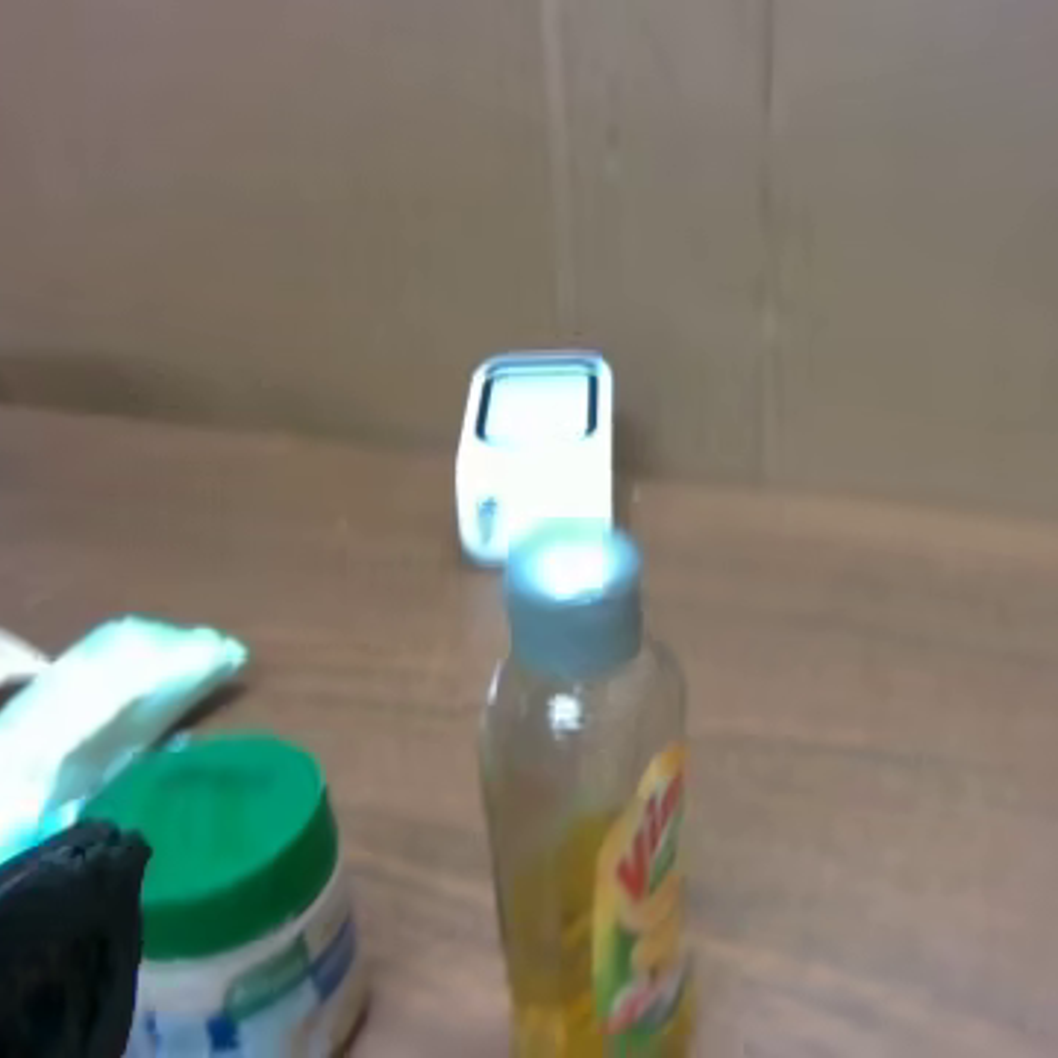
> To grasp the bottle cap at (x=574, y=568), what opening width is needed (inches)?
1.1 in
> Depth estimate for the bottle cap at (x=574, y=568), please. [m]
0.208 m
